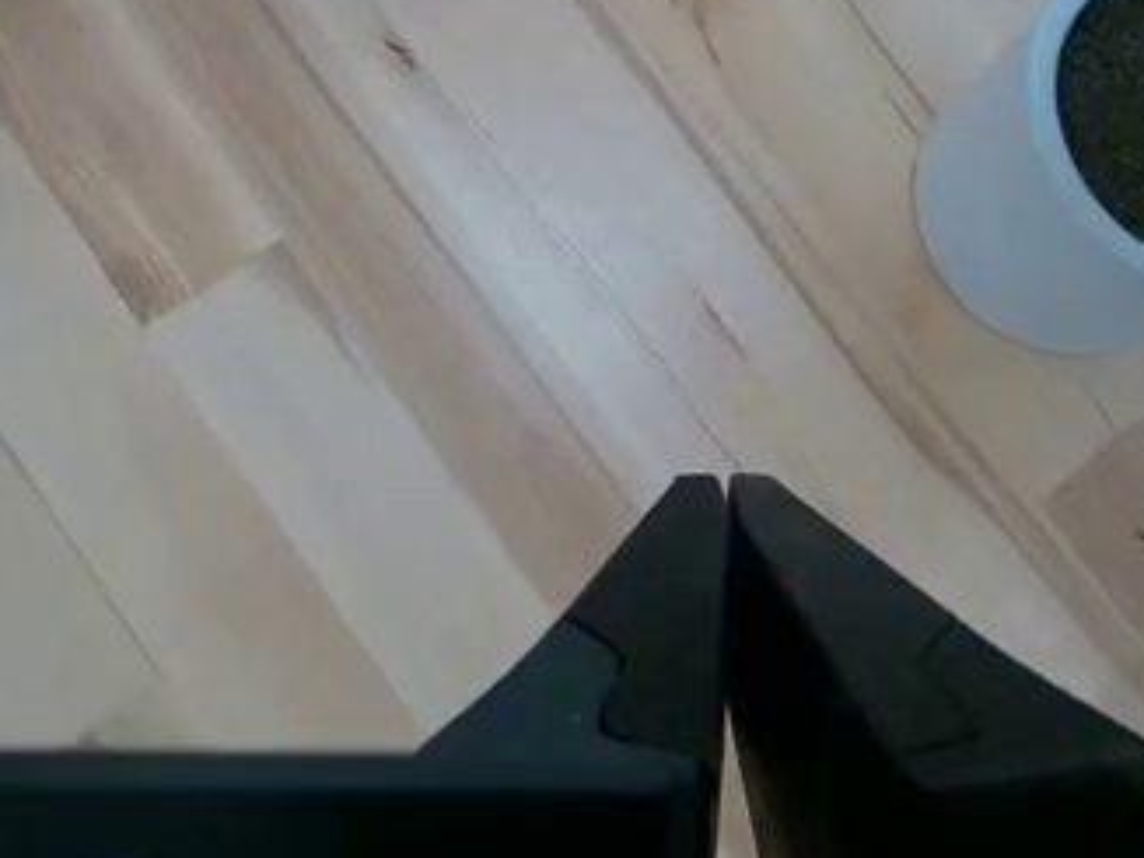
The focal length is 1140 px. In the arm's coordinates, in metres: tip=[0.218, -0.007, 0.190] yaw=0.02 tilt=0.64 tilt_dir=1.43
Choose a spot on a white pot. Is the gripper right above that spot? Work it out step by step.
White pot: at (1047, 271)
Where the gripper would land: (572, 602)
Gap right in the image ≈ 0.120 m
Gap up in the image ≈ 0.085 m
Image right, in the arm's axes = (cos(yaw), sin(yaw)) = (cos(0.02), sin(0.02)) = (1.000, 0.020)
Image up, in the arm's axes = (-sin(yaw), cos(yaw)) = (-0.020, 1.000)
Move = gap right · image right + gap up · image up = 0.120 · (1.000, 0.020) + 0.085 · (-0.020, 1.000) = (0.118, 0.087) m
Target = tip + move = (0.218, -0.007) + (0.118, 0.087) = (0.336, 0.080) m
Length of the move = √(0.118² + 0.087²) = 0.147 m
Lined up (within 0.02 m)? 0.147 ≥ 0.02, so no
